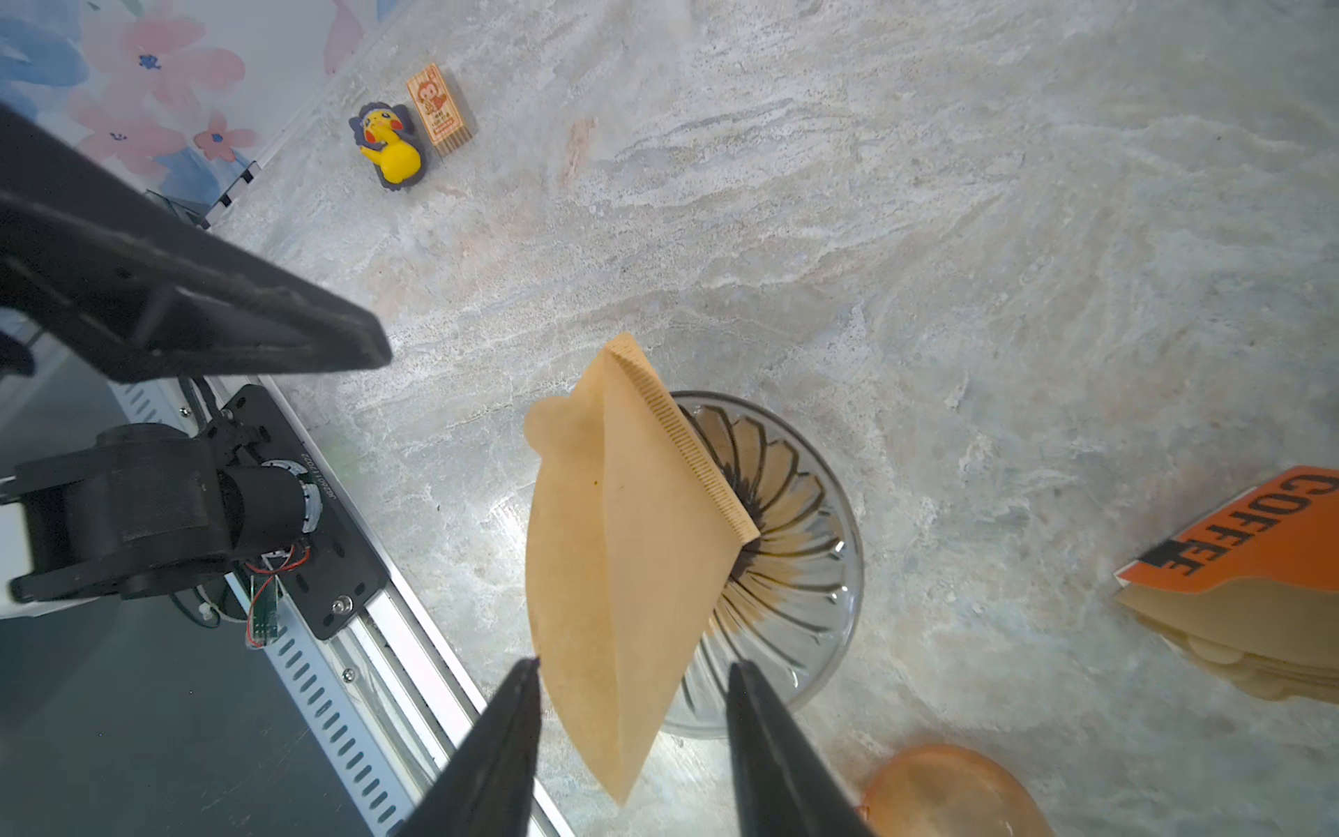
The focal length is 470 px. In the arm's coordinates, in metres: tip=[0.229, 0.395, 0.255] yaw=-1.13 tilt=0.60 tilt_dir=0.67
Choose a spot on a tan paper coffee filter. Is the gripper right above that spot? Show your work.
Tan paper coffee filter: pixel (622, 552)
Going straight down, the gripper lands at: (657, 608)
Gap right in the picture ≈ -0.009 m
Gap up in the picture ≈ 0.019 m
Picture right, in the arm's axes = (cos(yaw), sin(yaw)) = (cos(-1.13), sin(-1.13)) = (0.427, -0.904)
Picture up, in the arm's axes = (-sin(yaw), cos(yaw)) = (0.904, 0.427)
Move = gap right · picture right + gap up · picture up = -0.009 · (0.427, -0.904) + 0.019 · (0.904, 0.427) = (0.013, 0.016) m
Goal = tip + move = (0.229, 0.395) + (0.013, 0.016) = (0.242, 0.411) m
Distance to move = √(0.013² + 0.016²) = 0.021 m
Lined up (within 0.02 m)? 0.021 ≥ 0.02, so no
